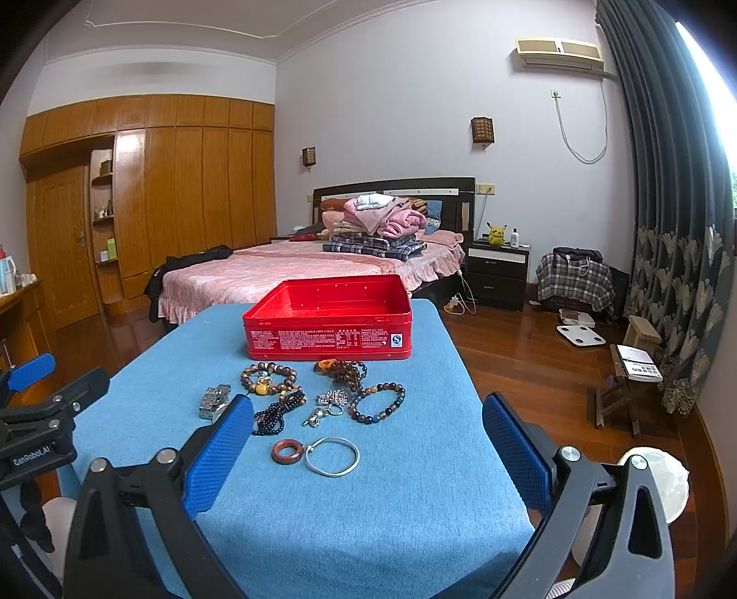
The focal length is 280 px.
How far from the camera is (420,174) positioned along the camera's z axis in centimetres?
244.1

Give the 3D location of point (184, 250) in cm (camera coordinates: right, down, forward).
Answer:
(-216.3, -74.7, 276.5)

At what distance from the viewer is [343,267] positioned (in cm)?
129.5

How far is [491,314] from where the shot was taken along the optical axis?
1915 mm

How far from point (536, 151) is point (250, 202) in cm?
341.0

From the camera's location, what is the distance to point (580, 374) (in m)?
1.114

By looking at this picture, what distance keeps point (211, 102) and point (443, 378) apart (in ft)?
13.150

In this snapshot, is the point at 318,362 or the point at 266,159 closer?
the point at 318,362

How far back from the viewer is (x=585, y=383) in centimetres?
104.1

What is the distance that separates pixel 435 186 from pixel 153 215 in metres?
2.996

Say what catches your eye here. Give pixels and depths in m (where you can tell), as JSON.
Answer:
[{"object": "blue-covered table", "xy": [414, 460], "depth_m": 0.221}, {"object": "open red tin box", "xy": [330, 325], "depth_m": 0.374}, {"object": "silver bangle", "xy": [332, 455]}, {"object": "nightstand", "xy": [498, 272], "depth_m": 1.941}, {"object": "silver watch", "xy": [212, 401], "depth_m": 0.279}, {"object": "multicolour bead bracelet", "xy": [377, 403]}]

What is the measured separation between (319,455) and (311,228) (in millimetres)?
2866

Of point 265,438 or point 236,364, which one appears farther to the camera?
point 236,364

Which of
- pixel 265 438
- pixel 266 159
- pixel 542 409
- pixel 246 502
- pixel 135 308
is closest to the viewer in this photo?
pixel 246 502

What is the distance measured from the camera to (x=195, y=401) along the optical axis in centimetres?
29.8

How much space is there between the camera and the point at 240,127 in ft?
9.425

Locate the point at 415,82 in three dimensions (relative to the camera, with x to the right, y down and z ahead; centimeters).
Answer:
(47.2, -231.2, 208.8)

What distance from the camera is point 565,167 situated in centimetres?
165.7
